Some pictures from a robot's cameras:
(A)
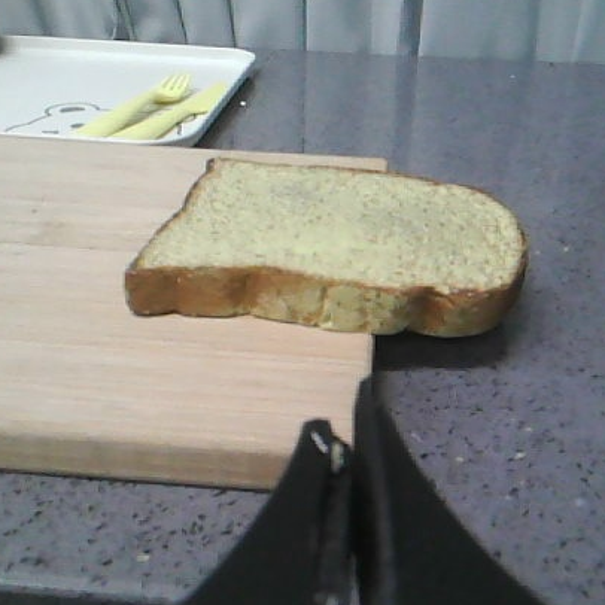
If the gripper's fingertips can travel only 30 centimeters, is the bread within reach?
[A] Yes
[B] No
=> [A]
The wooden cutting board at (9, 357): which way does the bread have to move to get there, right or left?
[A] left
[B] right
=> [A]
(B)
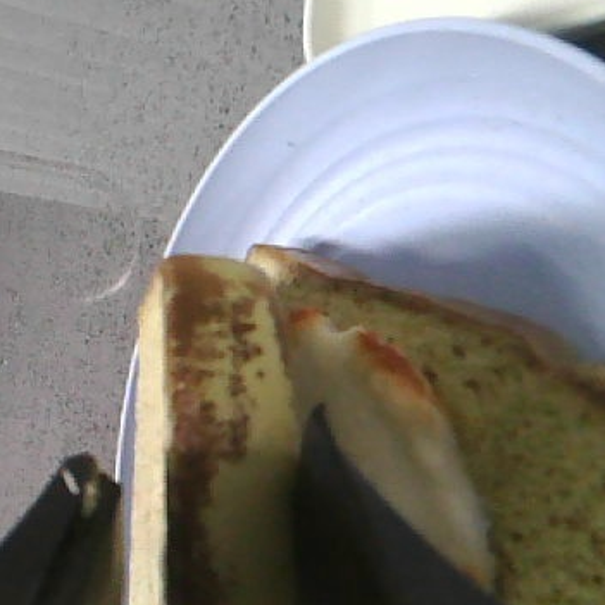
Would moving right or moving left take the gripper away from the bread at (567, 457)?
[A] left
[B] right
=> [A]
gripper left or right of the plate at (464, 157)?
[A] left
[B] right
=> [A]
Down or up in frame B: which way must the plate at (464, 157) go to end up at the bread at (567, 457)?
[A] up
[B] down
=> [B]
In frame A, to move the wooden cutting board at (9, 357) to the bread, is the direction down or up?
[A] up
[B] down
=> [A]
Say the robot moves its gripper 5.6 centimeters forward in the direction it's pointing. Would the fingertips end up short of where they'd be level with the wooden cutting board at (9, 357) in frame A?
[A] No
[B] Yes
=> [B]
